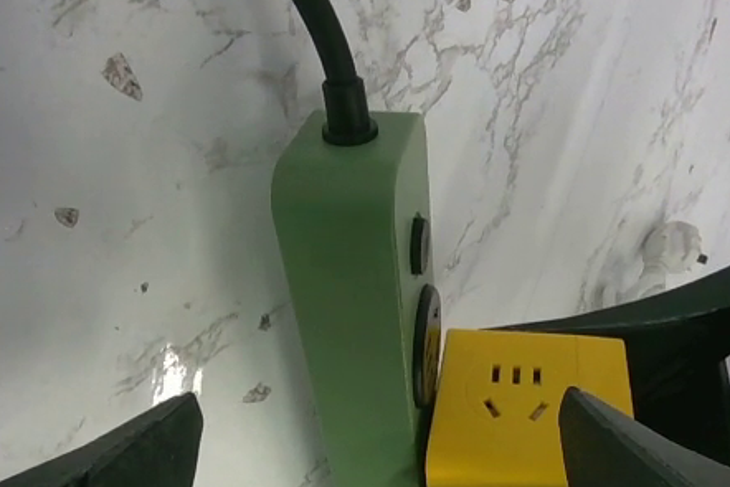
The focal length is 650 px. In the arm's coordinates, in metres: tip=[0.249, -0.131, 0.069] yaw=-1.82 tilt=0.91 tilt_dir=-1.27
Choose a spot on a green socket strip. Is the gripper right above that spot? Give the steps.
Green socket strip: pixel (347, 205)
Going straight down, the gripper lands at: (215, 322)
Error right in the image ≈ 0.003 m
Error up in the image ≈ 0.044 m
Image right, in the arm's axes = (cos(yaw), sin(yaw)) = (cos(-1.82), sin(-1.82)) = (-0.247, -0.969)
Image up, in the arm's axes = (-sin(yaw), cos(yaw)) = (0.969, -0.247)
Move = error right × image right + error up × image up = 0.003 × (-0.247, -0.969) + 0.044 × (0.969, -0.247) = (0.042, -0.014) m
Target = tip + move = (0.249, -0.131) + (0.042, -0.014) = (0.291, -0.145) m
Distance to move = √(0.042² + (-0.014)²) = 0.044 m
Lined up (within 0.02 m)? 0.044 ≥ 0.02, so no
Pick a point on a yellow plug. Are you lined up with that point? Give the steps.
Yellow plug: pixel (504, 380)
Going straight down, the gripper lands at: (215, 322)
Error right in the image ≈ 0.060 m
Error up in the image ≈ -0.021 m
Image right, in the arm's axes = (cos(yaw), sin(yaw)) = (cos(-1.82), sin(-1.82)) = (-0.247, -0.969)
Image up, in the arm's axes = (-sin(yaw), cos(yaw)) = (0.969, -0.247)
Move = error right × image right + error up × image up = 0.060 × (-0.247, -0.969) + (-0.021) × (0.969, -0.247) = (-0.035, -0.053) m
Target = tip + move = (0.249, -0.131) + (-0.035, -0.053) = (0.214, -0.184) m
Distance to move = √((-0.035)² + (-0.053)²) = 0.064 m
Lined up (within 0.02 m)? 0.064 ≥ 0.02, so no
